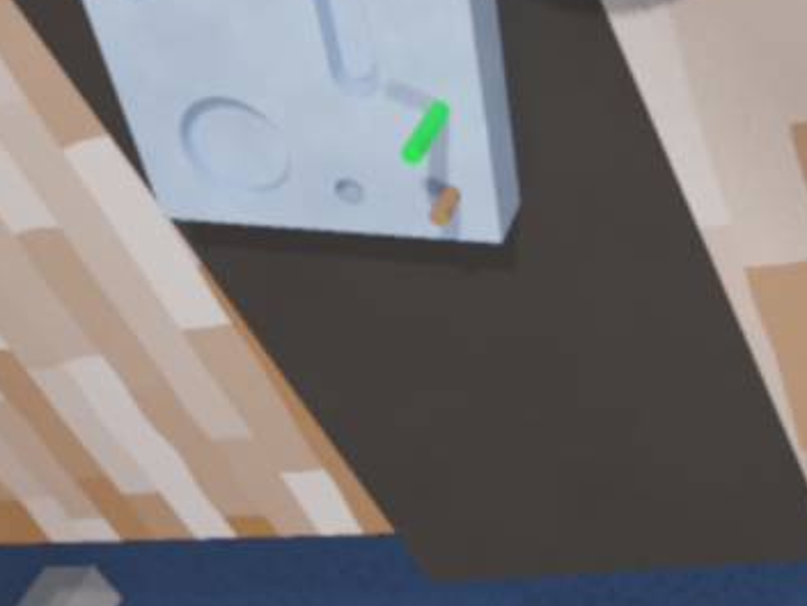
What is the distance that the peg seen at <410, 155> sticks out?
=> roughly 3.3 cm
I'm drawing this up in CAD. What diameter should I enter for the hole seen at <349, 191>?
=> roughly 1.3 cm
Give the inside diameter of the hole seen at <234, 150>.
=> roughly 5.1 cm
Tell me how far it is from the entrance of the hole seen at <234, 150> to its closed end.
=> roughly 0.7 cm
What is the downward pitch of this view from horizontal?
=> roughly 45 degrees
